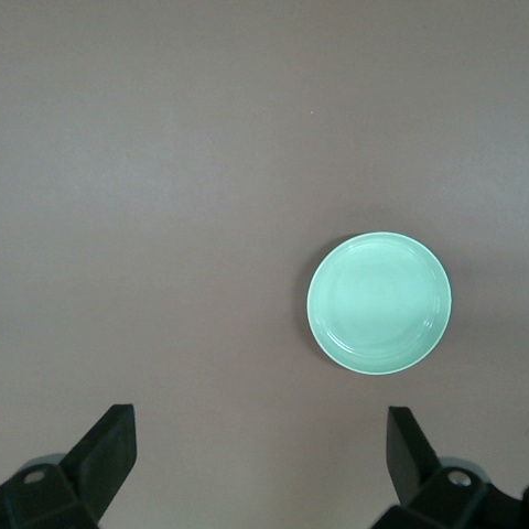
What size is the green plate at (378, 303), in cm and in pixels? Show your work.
Real size ≈ 19.8 cm
Edges: (308, 303), (451, 303)
Apparent size = 451 - 308 = 143 px
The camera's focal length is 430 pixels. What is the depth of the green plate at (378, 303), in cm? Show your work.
Distance from the camera = focal length × real size / apparent size = 430 × 19.8 / 143 = 59.5 cm
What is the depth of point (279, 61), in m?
0.566
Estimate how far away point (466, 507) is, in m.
0.094
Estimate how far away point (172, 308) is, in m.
0.604
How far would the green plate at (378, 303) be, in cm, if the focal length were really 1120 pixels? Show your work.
Distance from the camera = focal length × real size / apparent size = 1120 × 19.8 / 143 = 155.1 cm
